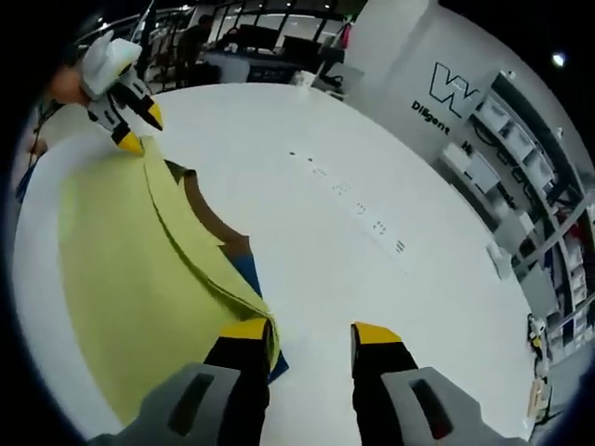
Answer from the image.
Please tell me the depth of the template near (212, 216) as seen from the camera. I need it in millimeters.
188

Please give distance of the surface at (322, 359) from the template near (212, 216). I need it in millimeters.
176

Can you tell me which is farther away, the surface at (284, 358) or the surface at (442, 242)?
surface at (442, 242)

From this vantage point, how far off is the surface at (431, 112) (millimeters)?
1599

